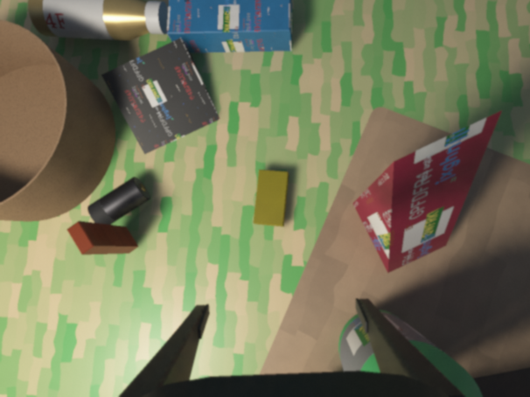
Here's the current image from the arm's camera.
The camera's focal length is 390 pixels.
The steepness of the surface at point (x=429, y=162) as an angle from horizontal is 69°.
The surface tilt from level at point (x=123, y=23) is 52°.
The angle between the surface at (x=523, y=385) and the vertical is 0°.
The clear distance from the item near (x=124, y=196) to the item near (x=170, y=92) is 1 in.
